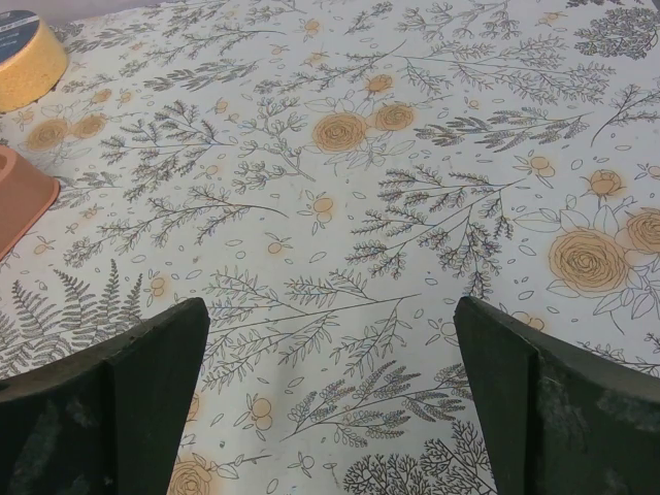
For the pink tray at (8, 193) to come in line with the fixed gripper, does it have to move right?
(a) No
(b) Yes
b
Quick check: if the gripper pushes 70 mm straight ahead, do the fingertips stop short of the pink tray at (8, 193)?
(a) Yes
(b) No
a
